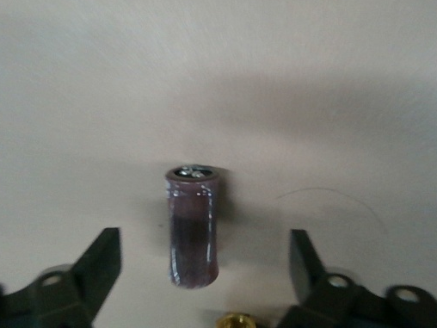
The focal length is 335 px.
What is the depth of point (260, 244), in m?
0.203
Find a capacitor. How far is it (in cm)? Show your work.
Pixel: (193, 224)
Endpoints: (192, 164), (192, 288)
Span in the image = 288 − 164 = 124 px
True span ≈ 6.8 cm
Distance from the camera = focal length × true span / span in the image = 335 × 6.8 / 124 = 18.4 cm
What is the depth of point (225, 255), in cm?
20.7
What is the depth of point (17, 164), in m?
0.216
